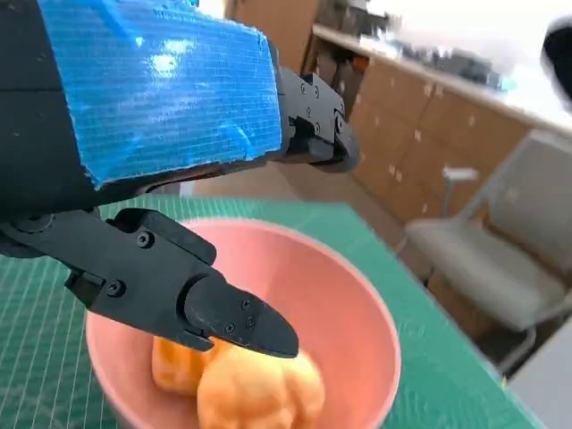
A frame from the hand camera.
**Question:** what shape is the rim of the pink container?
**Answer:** round

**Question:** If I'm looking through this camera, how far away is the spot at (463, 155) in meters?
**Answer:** 1.69

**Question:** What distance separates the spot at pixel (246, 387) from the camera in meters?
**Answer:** 0.18

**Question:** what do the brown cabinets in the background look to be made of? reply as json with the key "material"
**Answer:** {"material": "wood"}

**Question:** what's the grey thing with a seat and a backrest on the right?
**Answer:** a chair

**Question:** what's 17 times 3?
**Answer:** 51

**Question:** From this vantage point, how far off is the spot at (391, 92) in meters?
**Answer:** 2.12

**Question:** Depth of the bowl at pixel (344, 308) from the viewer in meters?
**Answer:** 0.27

